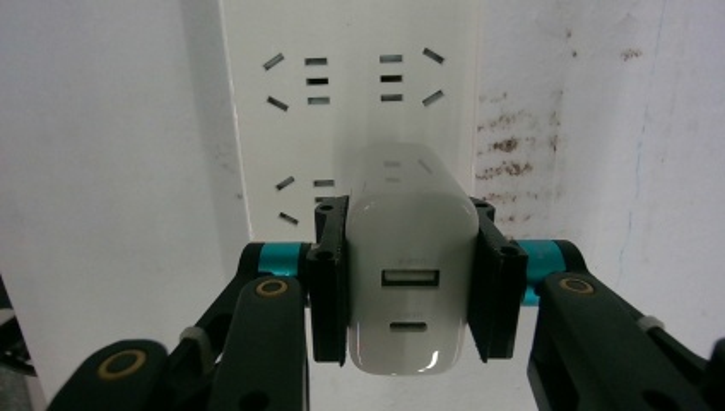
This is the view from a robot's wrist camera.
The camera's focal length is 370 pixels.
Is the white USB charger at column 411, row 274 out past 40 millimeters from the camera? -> yes
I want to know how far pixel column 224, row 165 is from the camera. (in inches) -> 6.5 inches
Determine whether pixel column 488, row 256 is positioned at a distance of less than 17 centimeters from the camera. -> yes
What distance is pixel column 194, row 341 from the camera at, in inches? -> 2.6 inches
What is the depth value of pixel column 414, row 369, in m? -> 0.094 meters
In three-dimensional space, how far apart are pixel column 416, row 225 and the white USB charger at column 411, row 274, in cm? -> 1.2 centimeters
